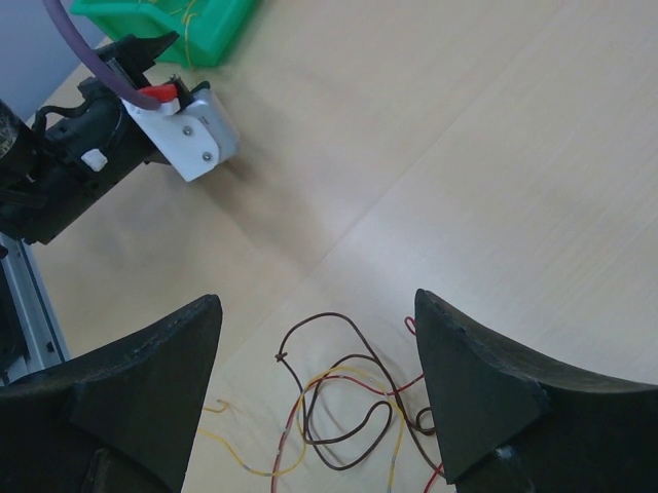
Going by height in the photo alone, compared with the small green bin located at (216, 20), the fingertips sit lower.
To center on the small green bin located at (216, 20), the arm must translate left.
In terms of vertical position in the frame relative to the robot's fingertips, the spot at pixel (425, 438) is further down.
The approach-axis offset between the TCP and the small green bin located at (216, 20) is 0.342 metres.
